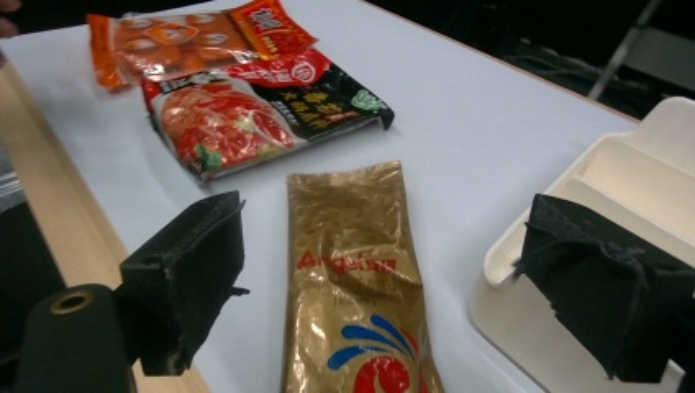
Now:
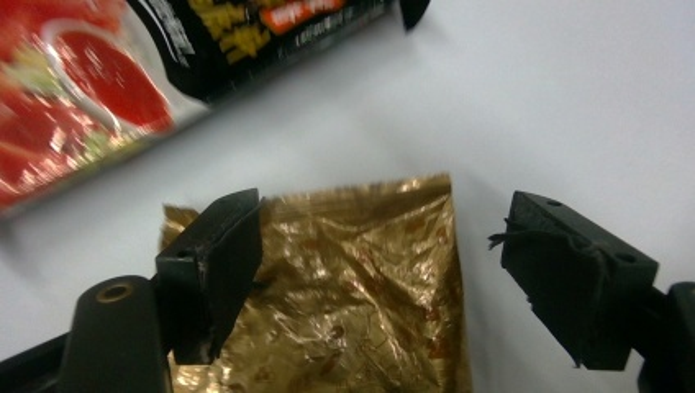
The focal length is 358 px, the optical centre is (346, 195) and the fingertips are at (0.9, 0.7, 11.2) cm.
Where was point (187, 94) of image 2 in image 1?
[299, 136]
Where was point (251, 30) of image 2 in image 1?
[322, 120]
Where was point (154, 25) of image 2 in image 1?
[284, 115]
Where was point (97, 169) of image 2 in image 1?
[260, 158]
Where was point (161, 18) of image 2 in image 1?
[286, 113]
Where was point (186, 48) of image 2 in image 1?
[295, 124]
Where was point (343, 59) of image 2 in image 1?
[357, 138]
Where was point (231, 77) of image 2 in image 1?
[316, 133]
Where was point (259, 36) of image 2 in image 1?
[326, 122]
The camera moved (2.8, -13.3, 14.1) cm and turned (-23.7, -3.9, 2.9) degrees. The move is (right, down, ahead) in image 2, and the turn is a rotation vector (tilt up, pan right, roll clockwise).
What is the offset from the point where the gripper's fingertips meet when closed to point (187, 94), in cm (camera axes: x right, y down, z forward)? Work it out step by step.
Match in image 1: (299, 136)
Lens distortion: small
With the camera's turn undone = (299, 136) rotated by (23.7, 3.9, -2.9) degrees = (310, -34)
Shift in y = -34 - 94 = -128 px
Pixels from centre = -34 - 195 = -229 px
Depth = (focal length × move down - pixels from centre × move ahead) / shift = (358 × (-13.3) - (-229) × 14.1) / (-128) = (-4761.4 - (-3228.9)) / (-128) = -1532.5 / (-128) = 12.0 cm
Right of the camera = (x - centre x) × depth / focal length = (187 - 346) × 12.0 / 358 = -5.3 cm
Down from the camera = (y - centre y) × depth / focal length = (94 - 195) × 12.0 / 358 = -3.4 cm
Offset = (right, down, depth) - fingertips = (-5.3, -3.4, 12.0) - (0.9, 0.7, 11.2) = (-6.2, -4.1, 0.8) cm
Between the fingers? no
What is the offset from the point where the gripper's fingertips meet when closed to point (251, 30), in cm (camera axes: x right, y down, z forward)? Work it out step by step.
Match in image 1: (322, 120)
Lens distortion: small
With the camera's turn undone = (322, 120) rotated by (23.7, 3.9, -2.9) degrees = (336, -59)
Shift in y = -59 - 30 = -89 px
Pixels from centre = -59 - 195 = -254 px
Depth = (focal length × move down - pixels from centre × move ahead) / shift = (358 × (-13.3) - (-254) × 14.1) / (-89) = (-4761.4 - (-3581.4)) / (-89) = -1180 / (-89) = 13.3 cm
Right of the camera = (x - centre x) × depth / focal length = (251 - 346) × 13.3 / 358 = -3.5 cm
Down from the camera = (y - centre y) × depth / focal length = (30 - 195) × 13.3 / 358 = -6.1 cm
Offset = (right, down, depth) - fingertips = (-3.5, -6.1, 13.3) - (0.9, 0.7, 11.2) = (-4.4, -6.8, 2.1) cm
Between the fingers? no
